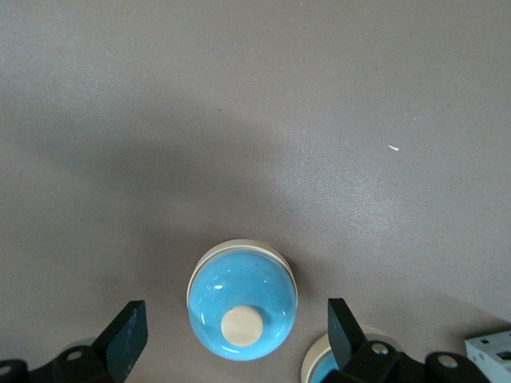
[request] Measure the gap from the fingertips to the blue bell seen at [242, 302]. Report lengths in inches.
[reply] 0.7 in
